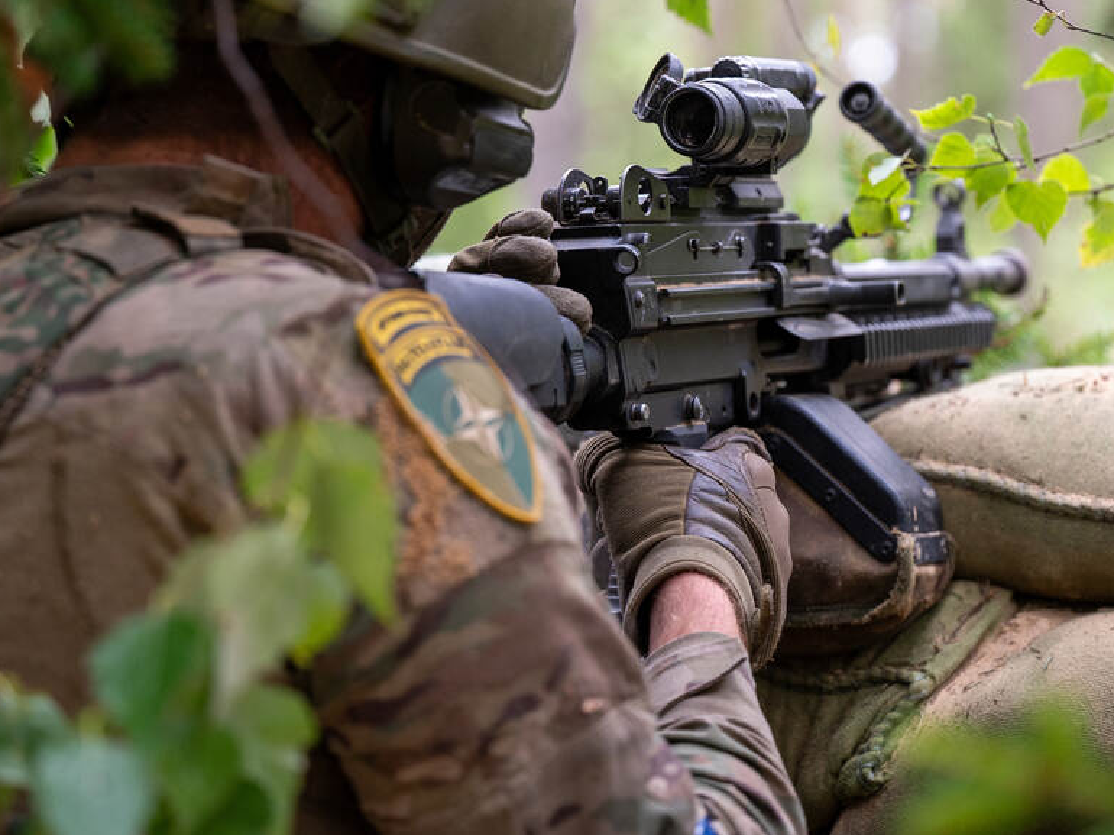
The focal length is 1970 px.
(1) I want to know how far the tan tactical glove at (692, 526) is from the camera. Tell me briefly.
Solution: Somewhere near 106.1 centimetres.
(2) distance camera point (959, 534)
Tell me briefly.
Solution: Somewhere near 122.5 centimetres.
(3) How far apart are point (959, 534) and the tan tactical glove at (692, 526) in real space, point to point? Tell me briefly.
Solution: 24.5 centimetres or so.
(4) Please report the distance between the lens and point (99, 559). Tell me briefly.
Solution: Looks like 72.9 centimetres.
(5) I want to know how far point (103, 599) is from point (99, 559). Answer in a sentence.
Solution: I'd say 1.5 centimetres.
